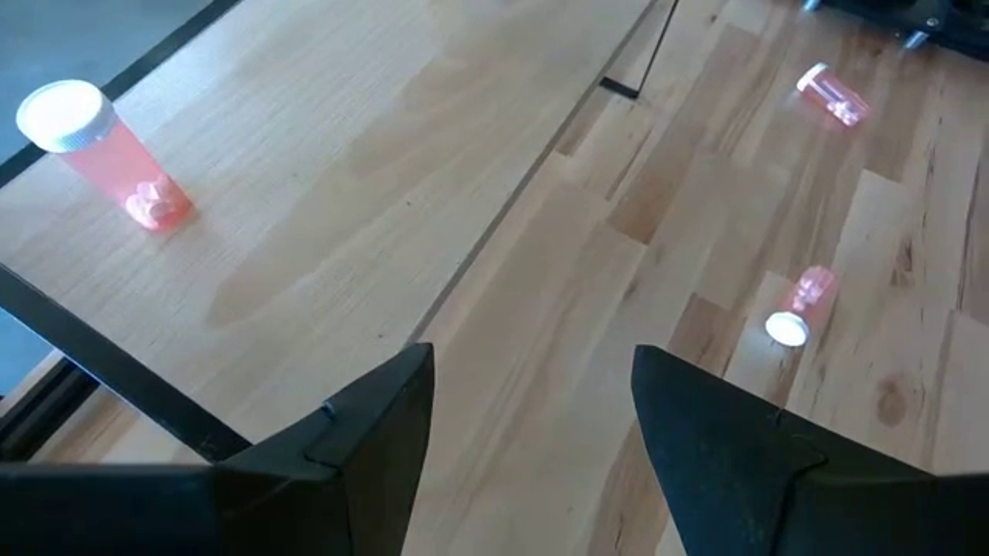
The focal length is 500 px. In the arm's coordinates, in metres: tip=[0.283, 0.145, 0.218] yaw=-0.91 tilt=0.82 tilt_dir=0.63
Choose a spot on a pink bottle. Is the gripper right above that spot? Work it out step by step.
Pink bottle: pixel (70, 122)
Where the gripper would land: (504, 479)
Error right in the image ≈ -0.150 m
Error up in the image ≈ 0.089 m
Image right, in the arm's axes = (cos(yaw), sin(yaw)) = (cos(-0.91), sin(-0.91)) = (0.614, -0.790)
Image up, in the arm's axes = (-sin(yaw), cos(yaw)) = (0.790, 0.614)
Move = error right × image right + error up × image up = -0.150 × (0.614, -0.790) + 0.089 × (0.790, 0.614) = (-0.022, 0.173) m
Goal = tip + move = (0.283, 0.145) + (-0.022, 0.173) = (0.261, 0.318) m
Length of the move = √((-0.022)² + 0.173²) = 0.174 m
Lined up (within 0.02 m)? 0.174 ≥ 0.02, so no
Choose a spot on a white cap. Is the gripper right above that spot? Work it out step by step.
White cap: pixel (788, 329)
Where the gripper would land: (504, 479)
Error right in the image ≈ 0.198 m
Error up in the image ≈ 0.095 m
Image right, in the arm's axes = (cos(yaw), sin(yaw)) = (cos(-0.91), sin(-0.91)) = (0.614, -0.790)
Image up, in the arm's axes = (-sin(yaw), cos(yaw)) = (0.790, 0.614)
Move = error right × image right + error up × image up = 0.198 × (0.614, -0.790) + 0.095 × (0.790, 0.614) = (0.197, -0.098) m
Goal = tip + move = (0.283, 0.145) + (0.197, -0.098) = (0.480, 0.047) m
Length of the move = √(0.197² + (-0.098)²) = 0.220 m
Lined up (within 0.02 m)? 0.220 ≥ 0.02, so no
